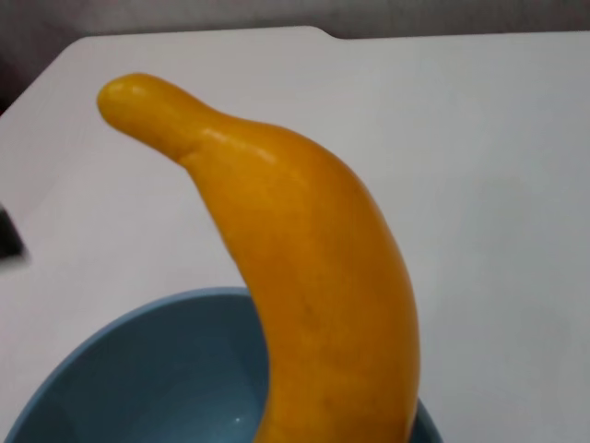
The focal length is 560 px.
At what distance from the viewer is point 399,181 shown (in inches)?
15.27

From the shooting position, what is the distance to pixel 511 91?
0.405 meters

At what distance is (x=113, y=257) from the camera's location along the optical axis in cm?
44.8

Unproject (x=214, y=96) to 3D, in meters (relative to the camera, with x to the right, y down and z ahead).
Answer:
(-0.086, -0.125, 0.556)

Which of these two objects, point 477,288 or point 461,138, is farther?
point 461,138

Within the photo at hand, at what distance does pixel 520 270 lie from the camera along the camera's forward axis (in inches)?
12.22

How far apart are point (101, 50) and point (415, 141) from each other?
0.499 meters

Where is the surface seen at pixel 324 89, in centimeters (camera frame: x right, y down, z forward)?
(2.1, -11.8, 49.3)

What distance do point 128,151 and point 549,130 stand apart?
0.376 metres

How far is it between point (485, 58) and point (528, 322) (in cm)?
23.5

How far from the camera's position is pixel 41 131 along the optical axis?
642 millimetres

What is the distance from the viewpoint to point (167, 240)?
438 millimetres

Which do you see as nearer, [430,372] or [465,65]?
[430,372]

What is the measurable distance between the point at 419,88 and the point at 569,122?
120mm

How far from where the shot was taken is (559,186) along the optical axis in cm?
33.7

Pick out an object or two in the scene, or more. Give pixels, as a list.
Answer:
- bowl [138, 369]
- banana [313, 276]

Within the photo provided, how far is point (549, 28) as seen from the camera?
46.6cm
